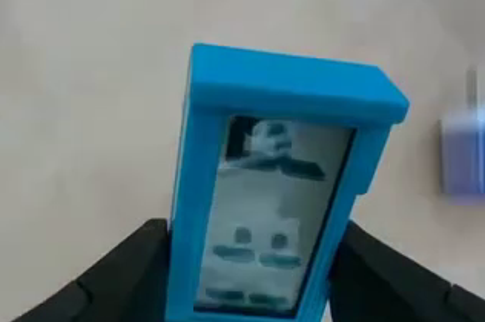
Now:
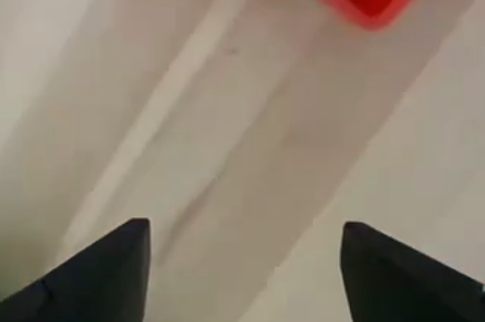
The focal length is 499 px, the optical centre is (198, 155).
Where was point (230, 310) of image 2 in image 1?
out of view
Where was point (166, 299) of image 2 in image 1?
out of view
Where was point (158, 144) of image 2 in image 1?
out of view
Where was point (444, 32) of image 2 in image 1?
out of view
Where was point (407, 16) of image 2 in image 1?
out of view
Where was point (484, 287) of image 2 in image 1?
on the gripper
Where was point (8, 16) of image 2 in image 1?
out of view
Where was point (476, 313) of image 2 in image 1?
on the gripper
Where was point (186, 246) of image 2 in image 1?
out of view
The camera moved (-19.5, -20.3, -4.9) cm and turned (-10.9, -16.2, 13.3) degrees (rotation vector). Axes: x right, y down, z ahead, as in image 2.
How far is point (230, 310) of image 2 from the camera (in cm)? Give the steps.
Same point in image 1: out of view, so can't triangulate
Depth ~ 24.0 cm
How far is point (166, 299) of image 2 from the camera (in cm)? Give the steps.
Same point in image 1: out of view, so can't triangulate
Depth ~ 24.3 cm
